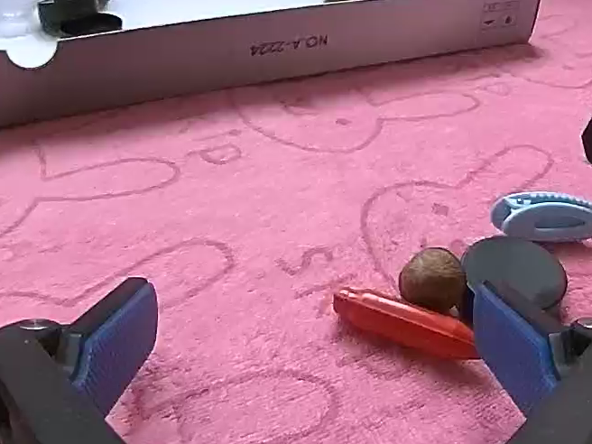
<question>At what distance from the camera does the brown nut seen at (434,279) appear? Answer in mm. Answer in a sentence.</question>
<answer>That's 179 millimetres.</answer>
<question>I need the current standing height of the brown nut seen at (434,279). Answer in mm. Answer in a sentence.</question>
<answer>It stands 18 millimetres high.</answer>
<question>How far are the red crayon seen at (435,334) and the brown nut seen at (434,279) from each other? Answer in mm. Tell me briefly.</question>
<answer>approx 16 millimetres</answer>
